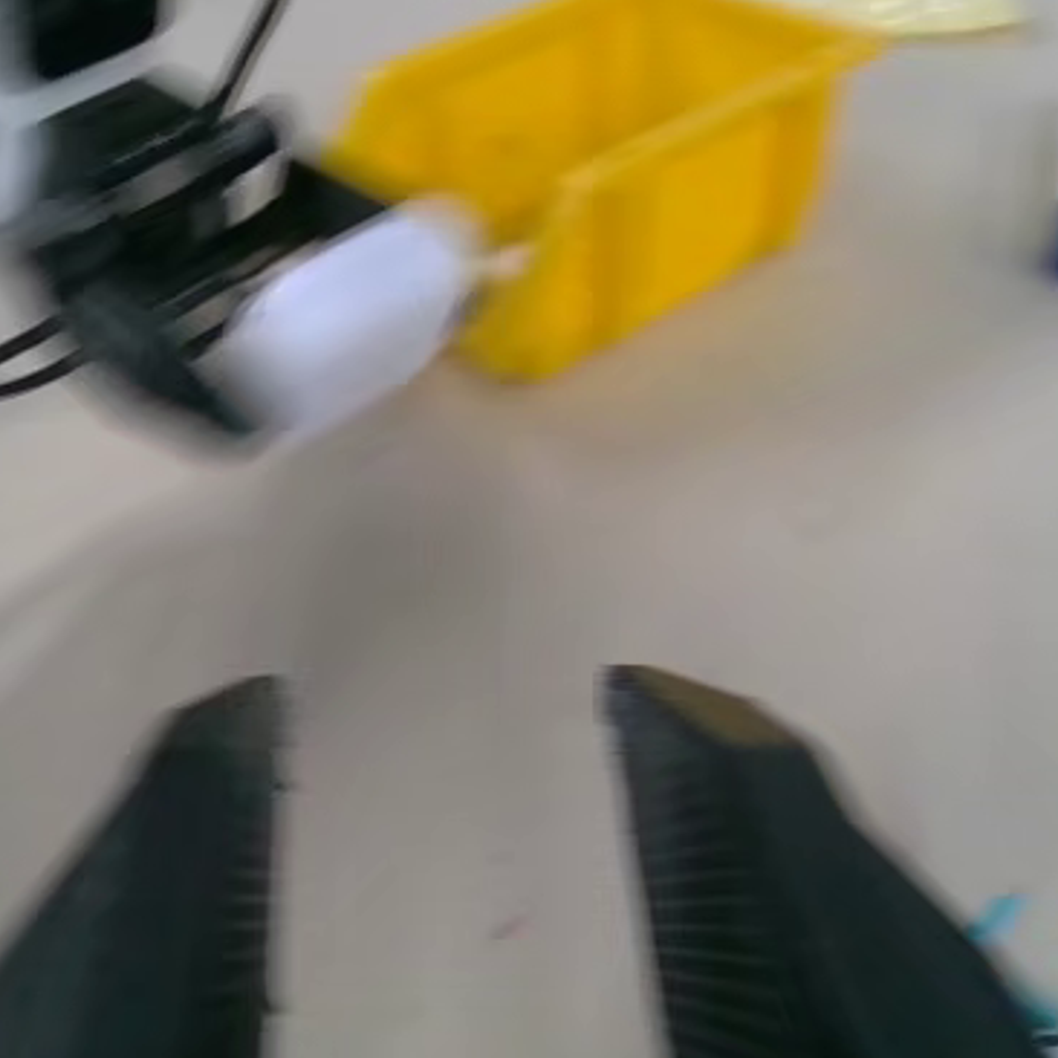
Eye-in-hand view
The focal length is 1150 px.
The real width of the held case is roughly 3.2 centimetres.
Tip to tip, the held case measures about 6.1 centimetres.
Checking the bin against the held case, the farther from the camera turns out to be the bin.
